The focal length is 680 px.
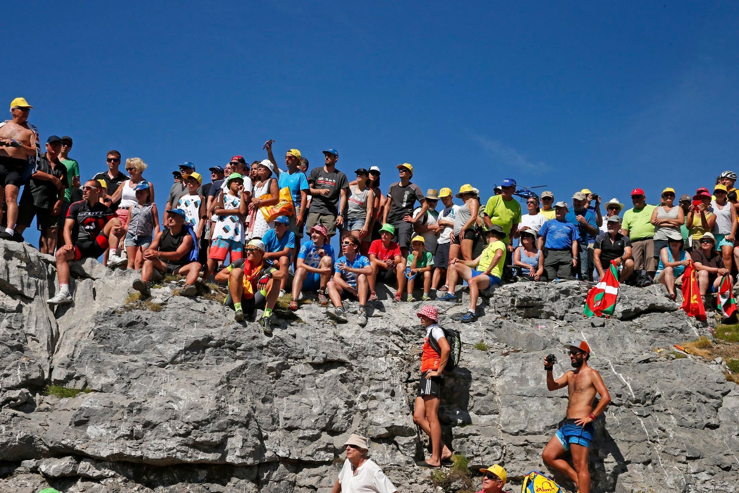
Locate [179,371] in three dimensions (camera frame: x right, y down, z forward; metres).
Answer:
(-2.87, 1.89, 10.23)

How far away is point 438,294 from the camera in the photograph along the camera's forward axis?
13.8 metres

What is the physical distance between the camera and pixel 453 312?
1331 centimetres

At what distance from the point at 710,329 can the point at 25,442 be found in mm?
12051

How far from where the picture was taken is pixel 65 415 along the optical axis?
9359 millimetres

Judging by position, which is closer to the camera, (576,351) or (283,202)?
(576,351)

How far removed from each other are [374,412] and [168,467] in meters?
3.25

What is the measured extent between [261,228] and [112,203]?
292cm

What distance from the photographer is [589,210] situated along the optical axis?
52.1ft

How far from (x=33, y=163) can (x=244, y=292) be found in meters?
4.28

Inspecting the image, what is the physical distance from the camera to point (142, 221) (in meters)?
12.2

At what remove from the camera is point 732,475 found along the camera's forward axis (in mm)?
9977

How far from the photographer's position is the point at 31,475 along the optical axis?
353 inches

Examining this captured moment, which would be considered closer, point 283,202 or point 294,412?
point 294,412

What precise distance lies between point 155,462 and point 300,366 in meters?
2.77

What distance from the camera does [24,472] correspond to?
29.5ft

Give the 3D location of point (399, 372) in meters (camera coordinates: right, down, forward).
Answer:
(0.51, 2.14, 11.48)

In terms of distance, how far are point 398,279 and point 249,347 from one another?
12.7 feet

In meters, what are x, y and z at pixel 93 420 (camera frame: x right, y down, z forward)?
(-3.74, 2.36, 9.20)

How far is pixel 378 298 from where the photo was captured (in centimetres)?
1394
